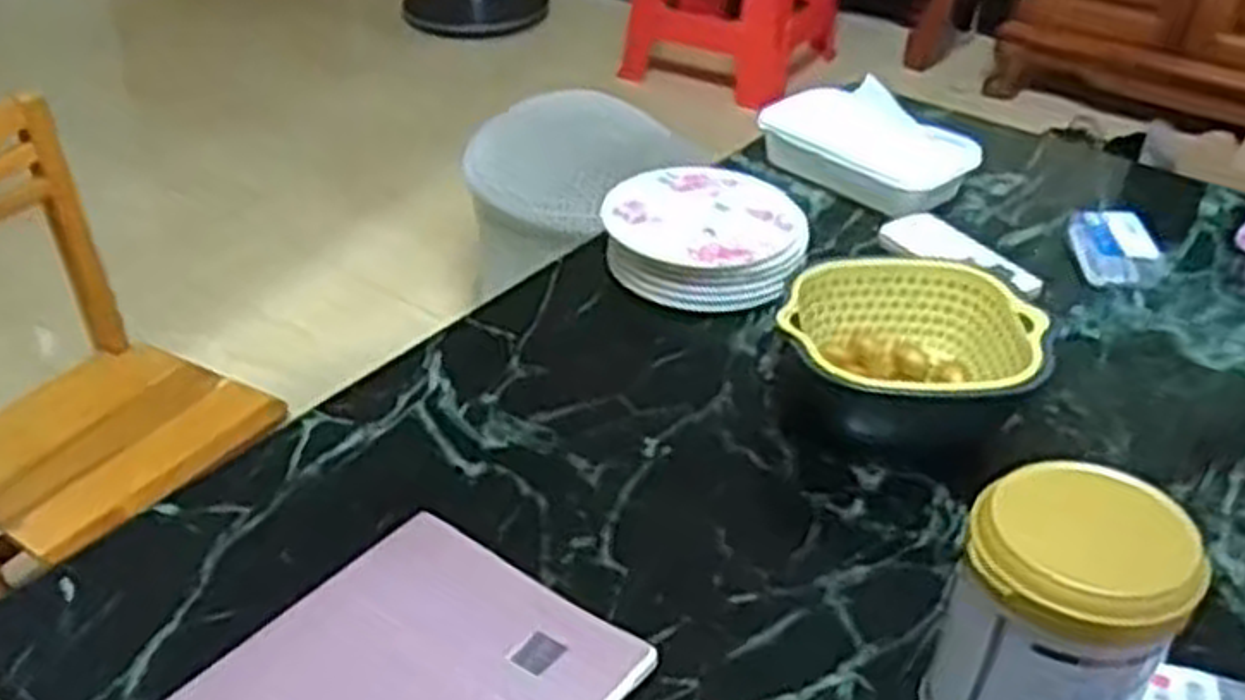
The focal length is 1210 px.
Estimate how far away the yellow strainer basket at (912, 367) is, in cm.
83.9
